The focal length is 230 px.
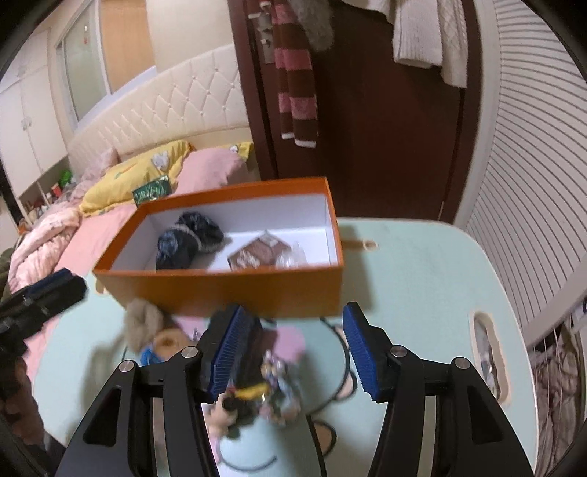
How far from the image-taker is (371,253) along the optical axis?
23.5 cm

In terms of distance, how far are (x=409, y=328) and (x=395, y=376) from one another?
122mm

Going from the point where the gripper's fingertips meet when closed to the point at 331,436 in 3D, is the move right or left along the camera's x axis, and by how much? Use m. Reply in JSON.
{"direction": "right", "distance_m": 0.025}

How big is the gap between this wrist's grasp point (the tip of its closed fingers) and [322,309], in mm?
55

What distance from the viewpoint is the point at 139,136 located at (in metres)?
0.663

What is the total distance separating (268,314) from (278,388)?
0.214 feet

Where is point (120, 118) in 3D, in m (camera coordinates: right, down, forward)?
(-0.686, -0.511, 0.595)

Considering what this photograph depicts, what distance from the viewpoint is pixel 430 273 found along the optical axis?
0.659 feet

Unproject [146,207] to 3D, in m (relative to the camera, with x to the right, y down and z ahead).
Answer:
(-0.195, -0.052, 0.253)

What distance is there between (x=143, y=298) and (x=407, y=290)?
25.2 centimetres

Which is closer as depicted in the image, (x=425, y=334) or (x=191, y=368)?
(x=191, y=368)

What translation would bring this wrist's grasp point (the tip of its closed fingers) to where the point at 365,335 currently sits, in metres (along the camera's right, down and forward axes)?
(0.028, -0.001, -0.047)

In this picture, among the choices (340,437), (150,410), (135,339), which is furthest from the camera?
(135,339)

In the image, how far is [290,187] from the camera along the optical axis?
0.798 feet

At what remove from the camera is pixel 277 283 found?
0.155 meters

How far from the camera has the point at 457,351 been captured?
0.135 meters

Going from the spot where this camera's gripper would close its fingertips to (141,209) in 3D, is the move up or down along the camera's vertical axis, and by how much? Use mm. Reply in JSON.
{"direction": "up", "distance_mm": 85}

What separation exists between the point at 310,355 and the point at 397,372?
4.25 inches

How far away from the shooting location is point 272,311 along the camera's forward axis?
7.10 inches

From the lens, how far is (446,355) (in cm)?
13.6

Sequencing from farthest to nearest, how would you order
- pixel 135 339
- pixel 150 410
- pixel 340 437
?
pixel 135 339 > pixel 340 437 > pixel 150 410

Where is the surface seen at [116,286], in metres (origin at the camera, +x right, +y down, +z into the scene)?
(-0.174, 0.040, 0.172)

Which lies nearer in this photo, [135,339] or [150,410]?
[150,410]

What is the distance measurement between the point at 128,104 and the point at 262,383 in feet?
3.230

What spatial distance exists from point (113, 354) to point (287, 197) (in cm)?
26.3

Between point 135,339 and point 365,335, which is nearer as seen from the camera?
point 365,335

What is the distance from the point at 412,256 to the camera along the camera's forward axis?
22.1 centimetres
